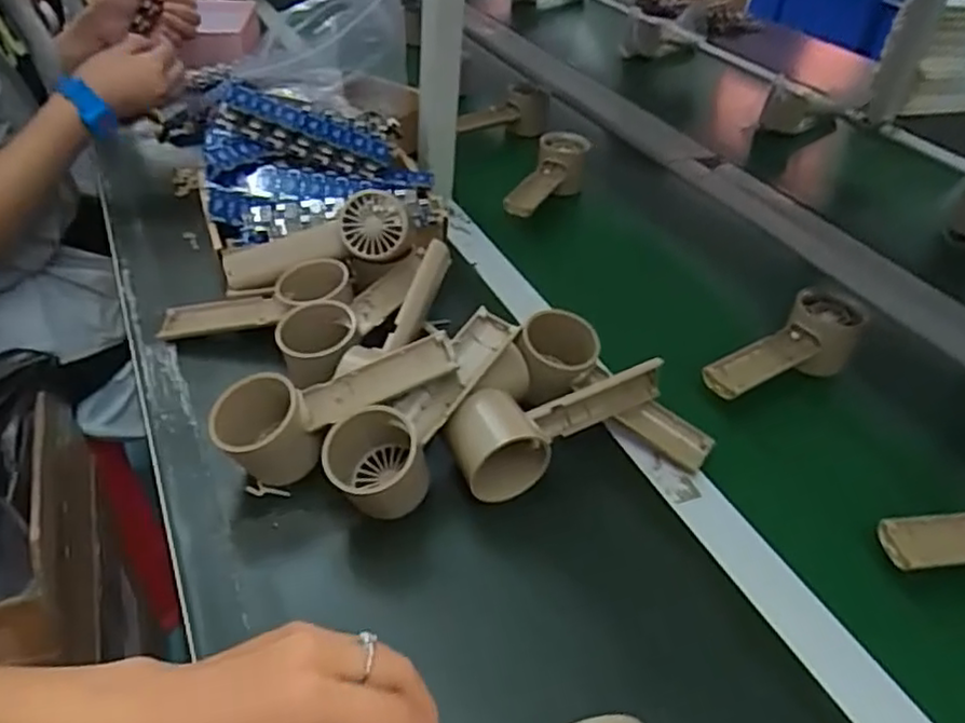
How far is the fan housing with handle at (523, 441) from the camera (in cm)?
49.9
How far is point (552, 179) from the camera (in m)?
0.782
